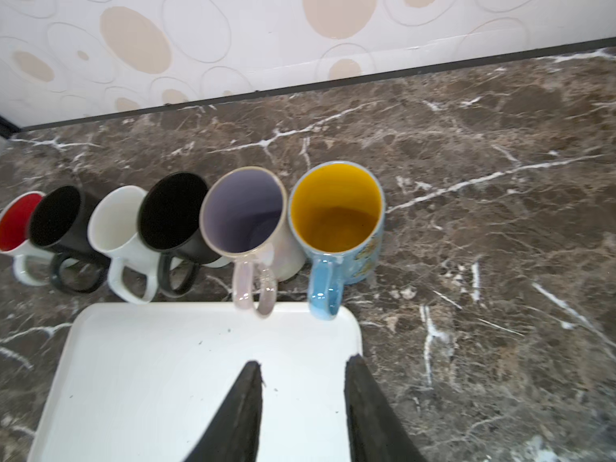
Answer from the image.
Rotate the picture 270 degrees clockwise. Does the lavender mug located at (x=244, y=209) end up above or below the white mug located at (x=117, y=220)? above
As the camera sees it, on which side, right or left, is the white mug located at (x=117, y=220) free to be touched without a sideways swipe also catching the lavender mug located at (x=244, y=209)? left
